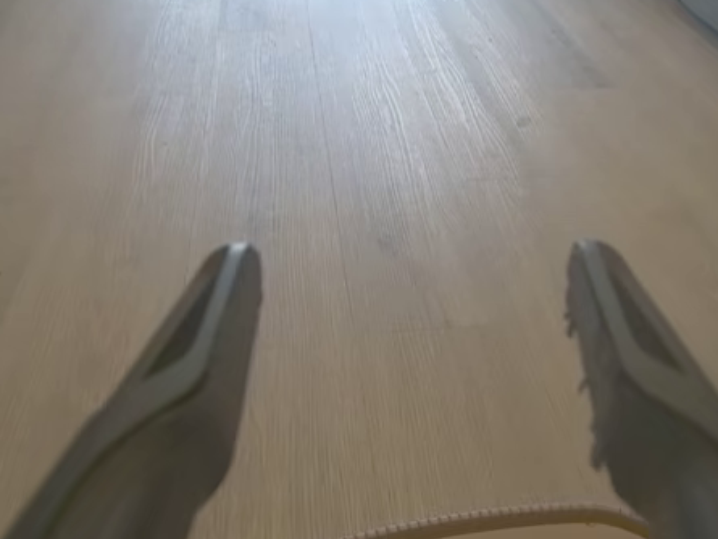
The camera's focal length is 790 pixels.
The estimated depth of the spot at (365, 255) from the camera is 95.0 centimeters.
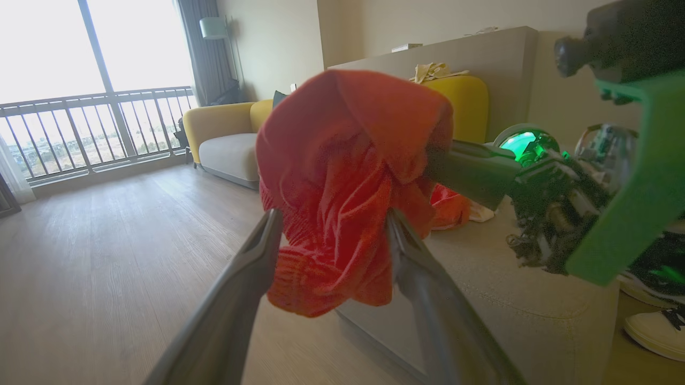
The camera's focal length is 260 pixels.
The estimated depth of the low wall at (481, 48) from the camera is 133.7 centimeters.
